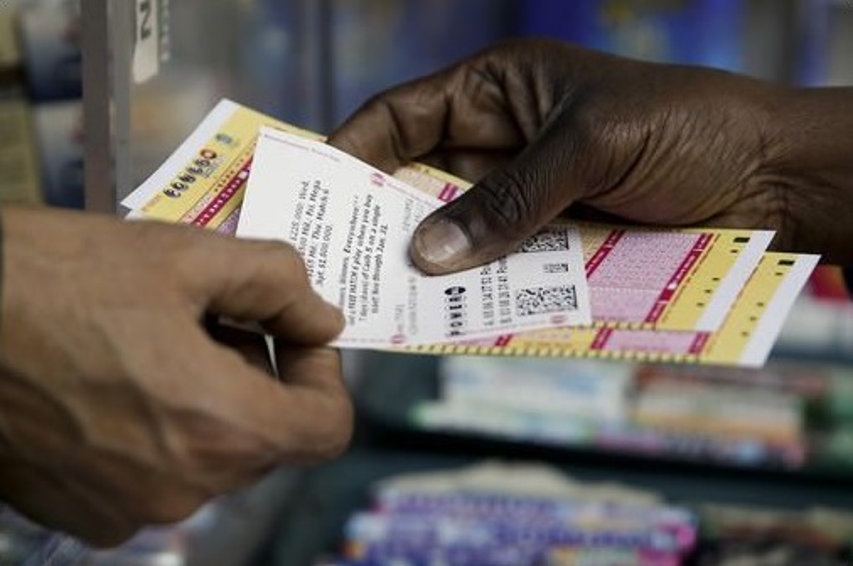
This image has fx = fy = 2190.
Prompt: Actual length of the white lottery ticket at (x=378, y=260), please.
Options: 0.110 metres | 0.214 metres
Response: 0.110 metres

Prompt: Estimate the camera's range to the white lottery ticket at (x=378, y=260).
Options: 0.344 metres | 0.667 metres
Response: 0.667 metres

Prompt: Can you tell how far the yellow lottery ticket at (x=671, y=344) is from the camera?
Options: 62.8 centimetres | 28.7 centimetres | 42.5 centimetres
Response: 62.8 centimetres

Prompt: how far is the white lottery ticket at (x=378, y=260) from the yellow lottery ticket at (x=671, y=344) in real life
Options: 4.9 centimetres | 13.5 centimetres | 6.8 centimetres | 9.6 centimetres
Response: 9.6 centimetres

